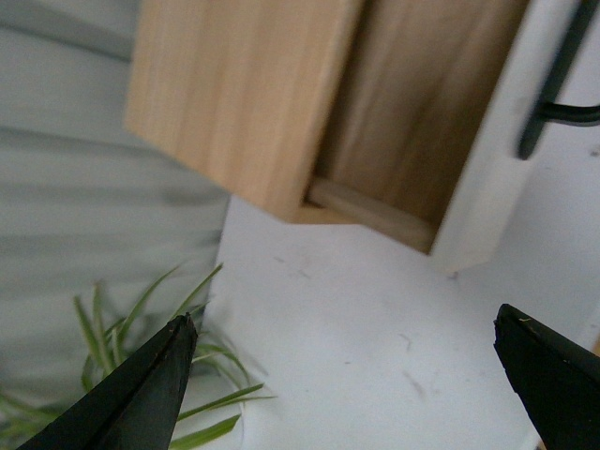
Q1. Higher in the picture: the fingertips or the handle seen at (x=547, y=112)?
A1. the handle seen at (x=547, y=112)

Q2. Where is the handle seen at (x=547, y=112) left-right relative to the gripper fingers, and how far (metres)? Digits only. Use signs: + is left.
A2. -0.102

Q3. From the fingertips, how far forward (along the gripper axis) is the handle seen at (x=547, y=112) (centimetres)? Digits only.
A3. 9.3

